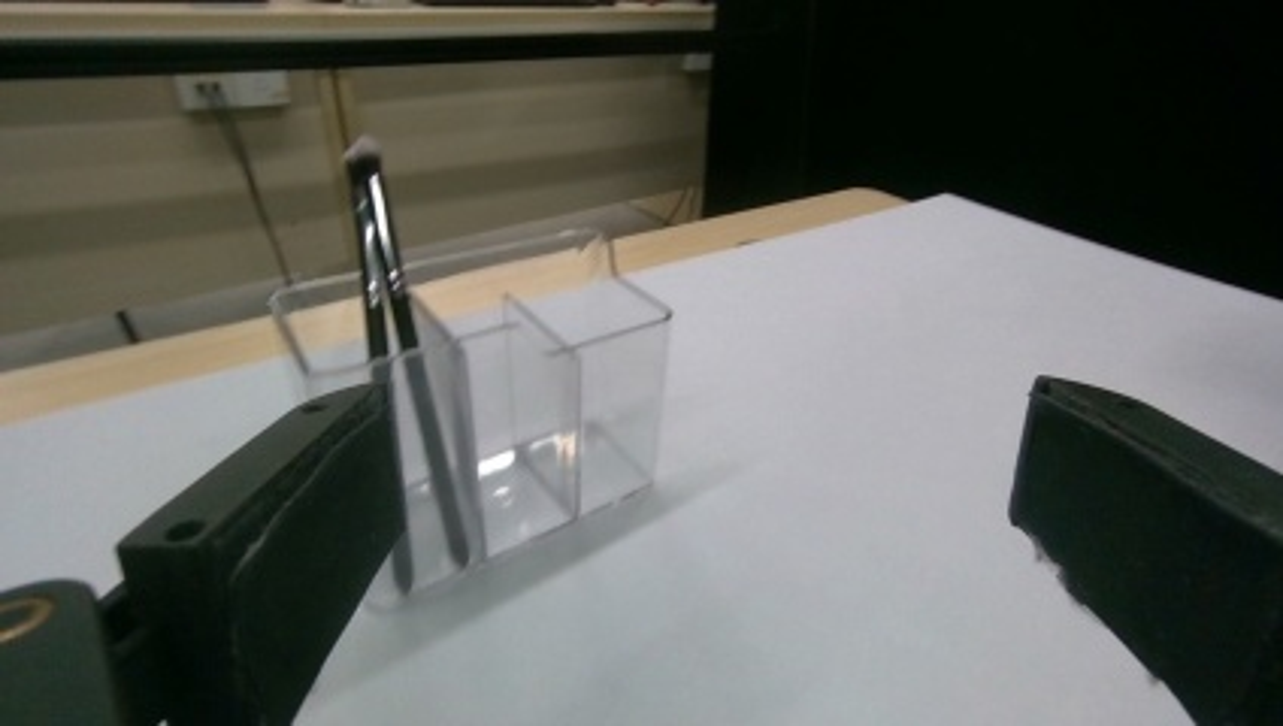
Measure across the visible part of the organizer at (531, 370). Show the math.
Actual span ~ 11.4 cm
Edges: (452, 256), (547, 534)
Span in the image = sqrt((547 - 452)**2 + (534 - 256)**2) = 294 px
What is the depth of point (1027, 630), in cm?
24.0
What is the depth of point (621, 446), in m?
0.264
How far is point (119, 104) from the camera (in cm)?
106.9
